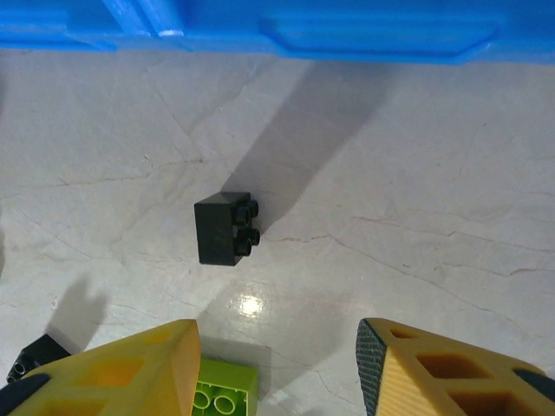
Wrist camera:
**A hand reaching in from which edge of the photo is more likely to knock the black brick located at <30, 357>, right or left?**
Left.

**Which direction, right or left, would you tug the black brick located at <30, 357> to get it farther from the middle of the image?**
Left.

